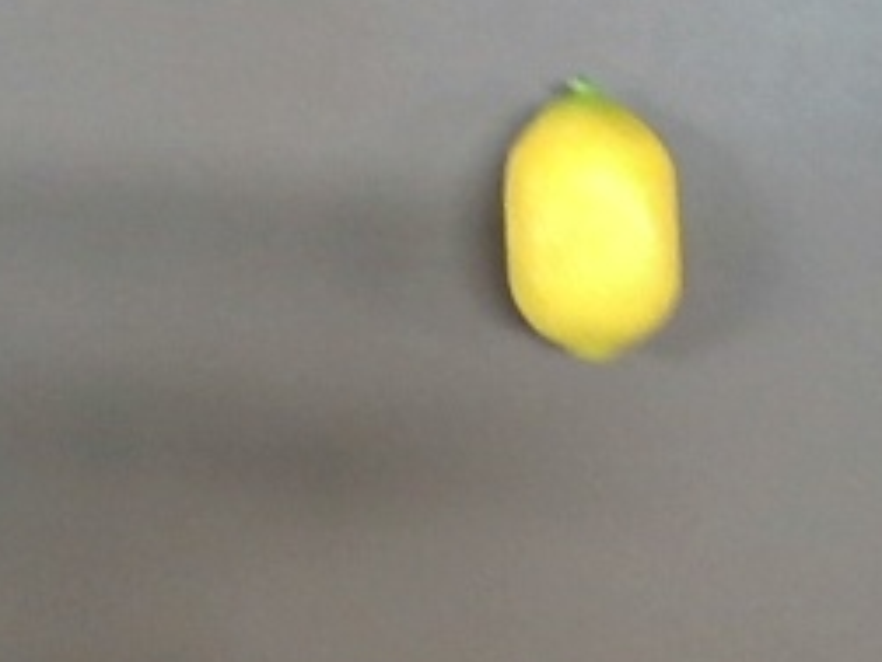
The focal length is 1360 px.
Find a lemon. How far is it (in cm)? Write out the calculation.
Location: (593, 225)
Endpoints: (593, 85), (593, 359)
Apparent size = 359 - 85 = 274 px
True size: about 9.1 cm
Depth = focal length * true size / apparent size = 1360 * 9.1 / 274 = 45.2 cm
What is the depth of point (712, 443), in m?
0.495
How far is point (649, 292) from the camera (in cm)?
43.3
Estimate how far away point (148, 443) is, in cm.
51.9
